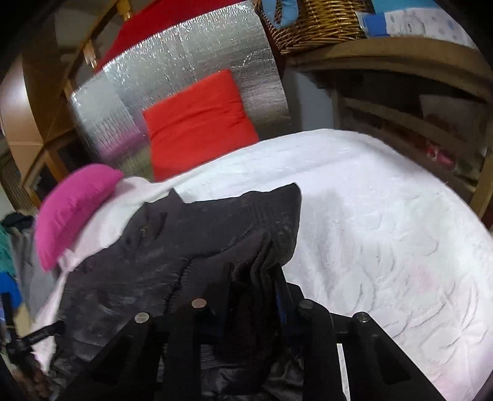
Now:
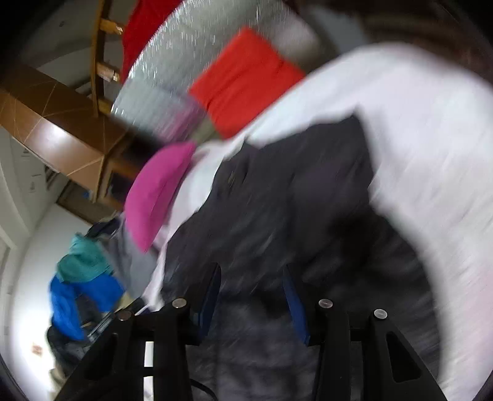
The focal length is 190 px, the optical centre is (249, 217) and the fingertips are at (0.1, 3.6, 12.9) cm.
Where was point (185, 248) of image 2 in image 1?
[84, 284]
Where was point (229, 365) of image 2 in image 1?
out of view
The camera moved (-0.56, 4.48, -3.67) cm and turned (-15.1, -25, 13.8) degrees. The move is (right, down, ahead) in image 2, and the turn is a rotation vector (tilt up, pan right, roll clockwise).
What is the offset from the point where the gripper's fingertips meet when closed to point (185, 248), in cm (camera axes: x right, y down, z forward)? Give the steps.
In image 1: (84, 284)
Lens distortion: too large to triangulate
Depth by eye: about 34.6 cm
Right of the camera: about -12.5 cm
Down from the camera: about 6.1 cm
Offset = (right, down, depth) - fingertips = (-12.5, 6.1, 34.6) - (0.1, 3.6, 12.9) = (-12.6, 2.5, 21.7) cm
Between the fingers? no
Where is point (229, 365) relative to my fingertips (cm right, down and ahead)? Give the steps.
In image 1: out of view, so can't triangulate
Depth by eye: about 17.8 cm
Right of the camera: about -2.5 cm
Down from the camera: about 18.0 cm
Offset = (right, down, depth) - fingertips = (-2.5, 18.0, 17.8) - (0.1, 3.6, 12.9) = (-2.6, 14.4, 4.9) cm
Between the fingers? no
